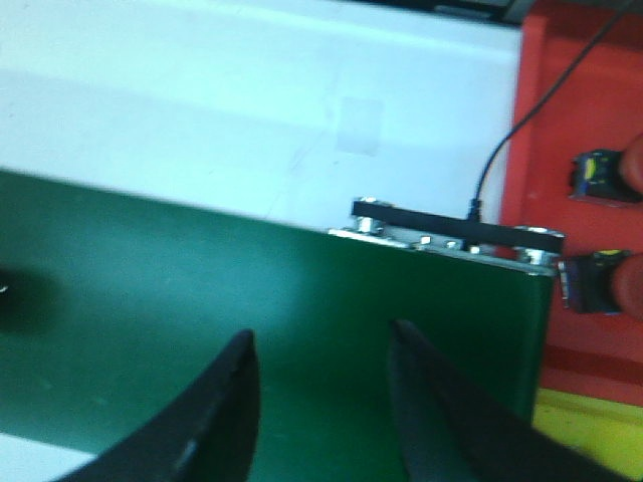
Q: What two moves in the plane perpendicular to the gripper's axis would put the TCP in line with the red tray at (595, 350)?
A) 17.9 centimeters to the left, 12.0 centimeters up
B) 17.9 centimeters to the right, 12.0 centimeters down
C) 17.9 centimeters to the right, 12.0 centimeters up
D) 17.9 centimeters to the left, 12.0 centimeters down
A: B)
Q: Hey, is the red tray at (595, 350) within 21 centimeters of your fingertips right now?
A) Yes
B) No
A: B)
